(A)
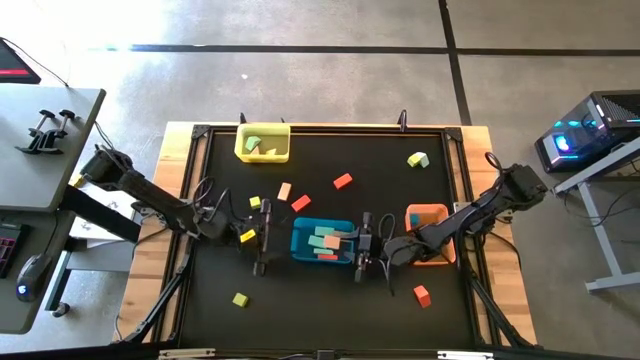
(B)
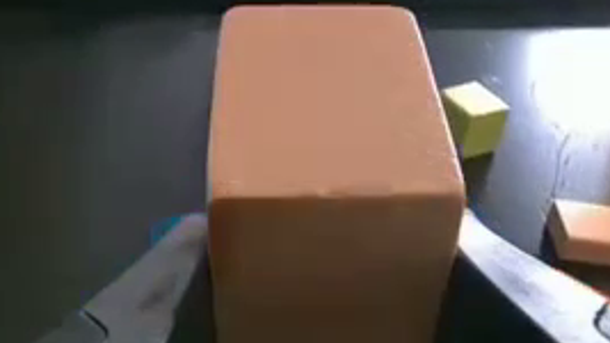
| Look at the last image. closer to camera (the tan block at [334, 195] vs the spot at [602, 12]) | tan block at [334, 195] |
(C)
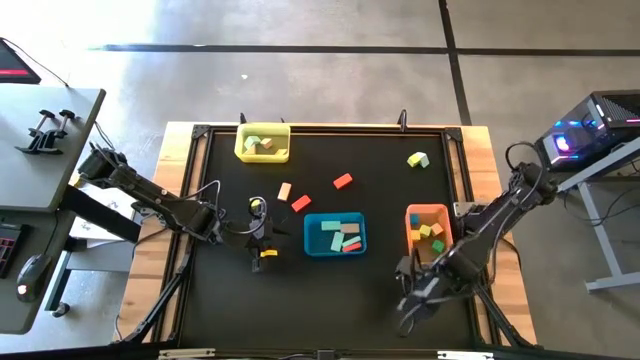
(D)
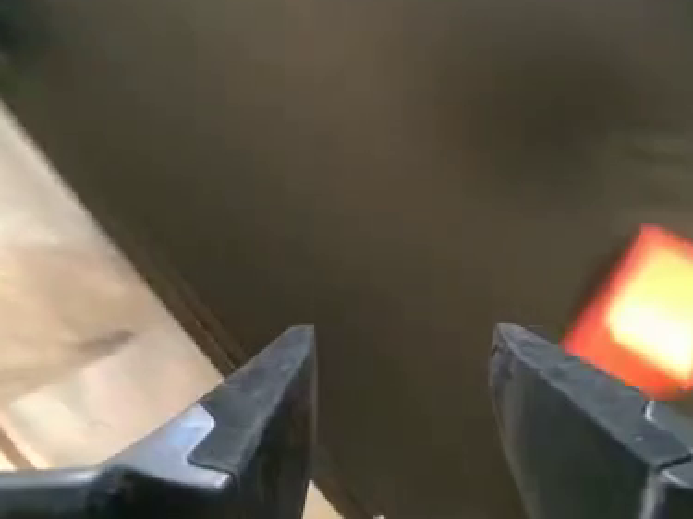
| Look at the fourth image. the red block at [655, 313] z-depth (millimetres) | 204 |
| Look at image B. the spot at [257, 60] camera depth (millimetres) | 104 |
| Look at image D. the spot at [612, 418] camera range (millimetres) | 69 |
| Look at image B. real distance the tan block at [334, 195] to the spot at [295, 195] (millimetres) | 4 |
